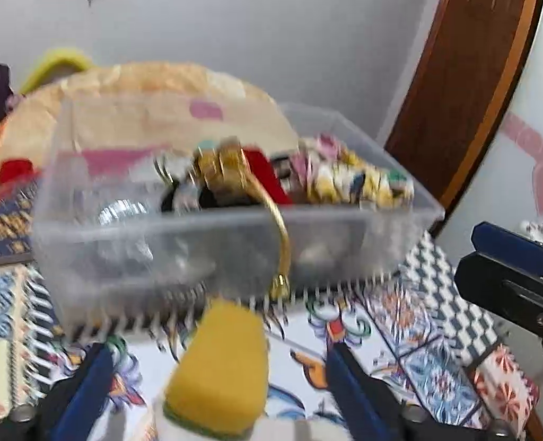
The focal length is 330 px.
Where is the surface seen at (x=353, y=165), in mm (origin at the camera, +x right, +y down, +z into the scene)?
(58, -40, 225)

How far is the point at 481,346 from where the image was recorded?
0.238m

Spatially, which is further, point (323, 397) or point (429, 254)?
point (429, 254)

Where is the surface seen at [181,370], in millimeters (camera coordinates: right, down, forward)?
(-35, 59, 115)

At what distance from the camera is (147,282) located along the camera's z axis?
0.149m

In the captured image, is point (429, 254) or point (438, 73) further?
point (438, 73)

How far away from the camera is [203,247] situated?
146mm

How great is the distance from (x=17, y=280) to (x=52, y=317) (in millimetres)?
41

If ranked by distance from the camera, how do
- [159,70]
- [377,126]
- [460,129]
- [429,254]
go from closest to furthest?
[429,254] → [159,70] → [460,129] → [377,126]

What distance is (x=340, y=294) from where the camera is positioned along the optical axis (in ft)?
0.755

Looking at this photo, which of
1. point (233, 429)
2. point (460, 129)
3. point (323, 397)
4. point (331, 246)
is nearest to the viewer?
point (233, 429)

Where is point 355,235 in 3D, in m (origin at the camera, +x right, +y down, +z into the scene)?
(0.051, 0.008, 0.192)

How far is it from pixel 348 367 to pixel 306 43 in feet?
6.195

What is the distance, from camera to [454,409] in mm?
179

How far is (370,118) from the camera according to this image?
227.1 centimetres

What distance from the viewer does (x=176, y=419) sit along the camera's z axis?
12.0cm

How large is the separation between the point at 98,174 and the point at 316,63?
71.29 inches

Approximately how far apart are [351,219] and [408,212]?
5.0cm

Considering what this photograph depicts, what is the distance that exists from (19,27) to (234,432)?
5.198 feet

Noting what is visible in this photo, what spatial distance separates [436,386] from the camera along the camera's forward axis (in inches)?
7.52

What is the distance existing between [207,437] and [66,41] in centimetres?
154.8

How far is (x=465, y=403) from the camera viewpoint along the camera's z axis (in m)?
0.186

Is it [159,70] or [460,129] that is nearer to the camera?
[159,70]
